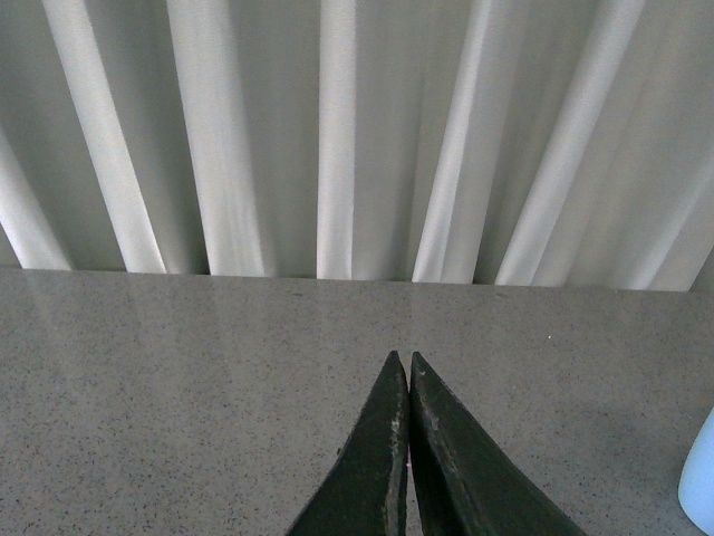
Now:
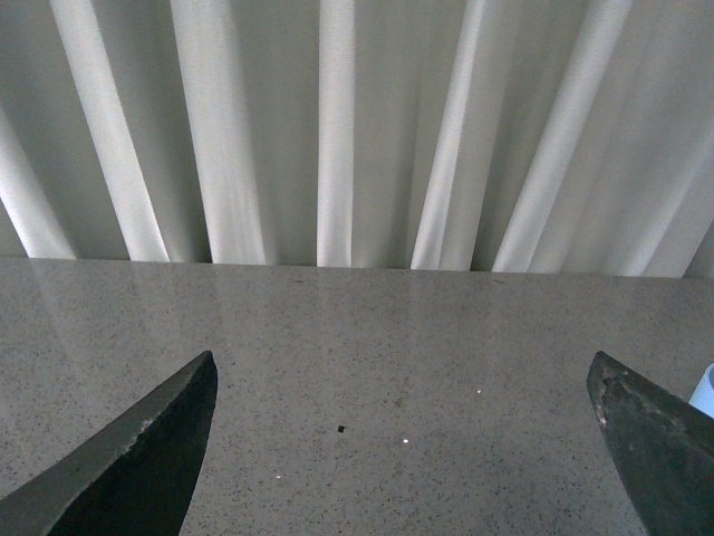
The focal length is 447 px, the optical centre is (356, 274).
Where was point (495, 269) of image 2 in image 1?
[498, 282]
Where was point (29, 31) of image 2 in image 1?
[24, 40]
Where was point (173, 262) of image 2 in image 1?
[170, 274]
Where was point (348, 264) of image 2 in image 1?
[349, 276]
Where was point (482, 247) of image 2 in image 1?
[485, 259]
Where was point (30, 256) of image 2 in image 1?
[24, 267]
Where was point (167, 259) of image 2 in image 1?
[164, 271]
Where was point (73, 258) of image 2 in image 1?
[67, 269]
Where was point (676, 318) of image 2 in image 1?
[684, 334]
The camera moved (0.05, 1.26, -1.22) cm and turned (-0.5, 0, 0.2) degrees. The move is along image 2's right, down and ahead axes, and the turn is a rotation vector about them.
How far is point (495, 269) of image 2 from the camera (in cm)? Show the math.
Same point in image 1: (498, 282)
Lens distortion: small
Corrected for the turn = (498, 282) rotated by (0.5, 0, -0.2) degrees = (498, 278)
Shift in y = 278 - 269 = 9 px, too small to triangulate
Estimated depth ≈ 66.1 cm
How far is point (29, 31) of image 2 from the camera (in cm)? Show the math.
Same point in image 1: (24, 40)
Lens distortion: small
Corrected for the turn = (24, 40) rotated by (0.5, 0, -0.2) degrees = (22, 36)
Shift in x = 22 - 29 = -7 px, too small to triangulate
Estimated depth ≈ 50.7 cm
